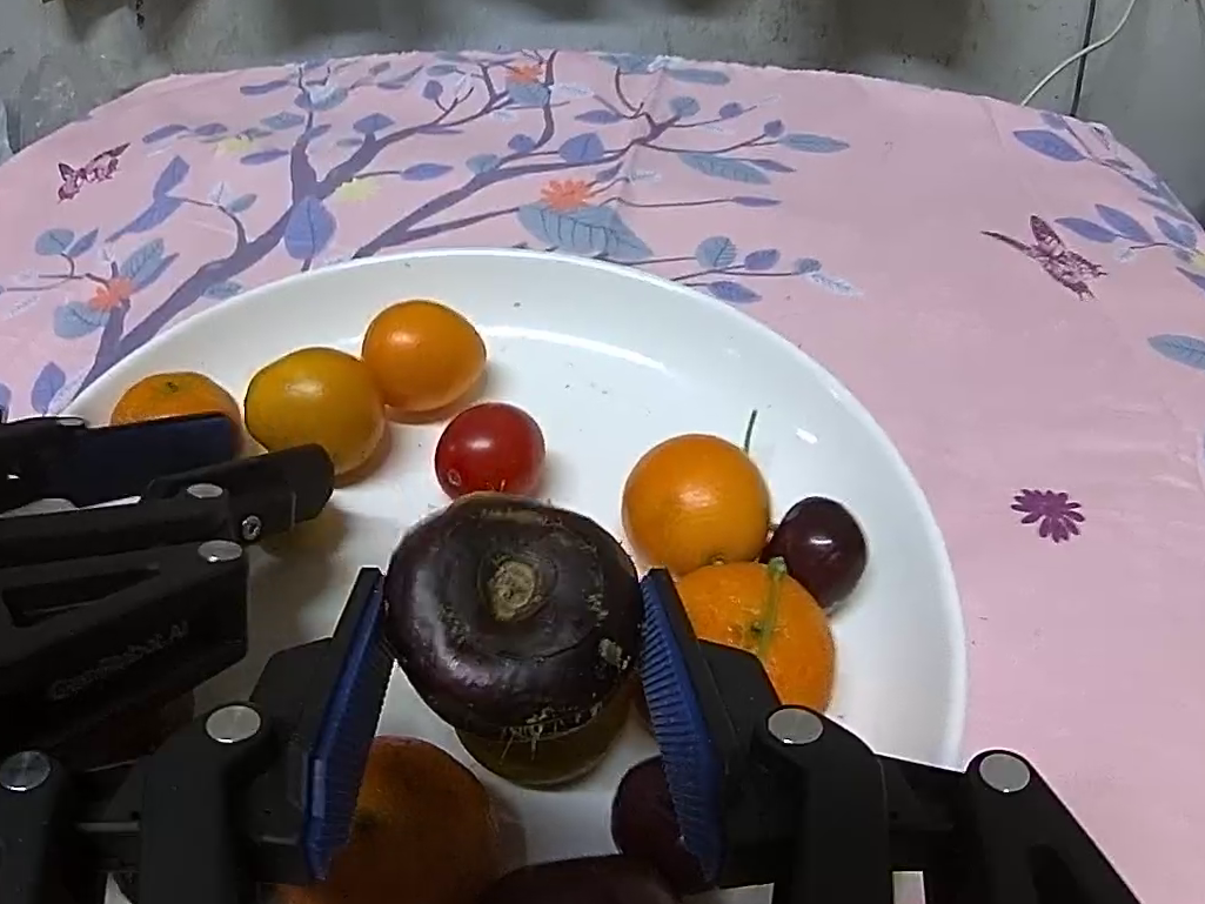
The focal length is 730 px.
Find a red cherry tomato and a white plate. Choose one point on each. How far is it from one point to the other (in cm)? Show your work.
Red cherry tomato: at (489, 446), depth ≈ 18.9 cm
White plate: at (620, 361), depth ≈ 23.5 cm
Gap in the image plane ≈ 4.8 cm
Depth gap = 23.5 - 18.9 = 4.6 cm
Distance = √(gap in the image plane² + depth gap²) = √(4.8² + 4.6²) = 6.6 cm
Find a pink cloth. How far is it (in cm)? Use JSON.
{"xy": [1051, 281], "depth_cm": 28.0}
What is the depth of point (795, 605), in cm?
13.6
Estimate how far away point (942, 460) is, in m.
0.21
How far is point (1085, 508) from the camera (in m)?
0.18
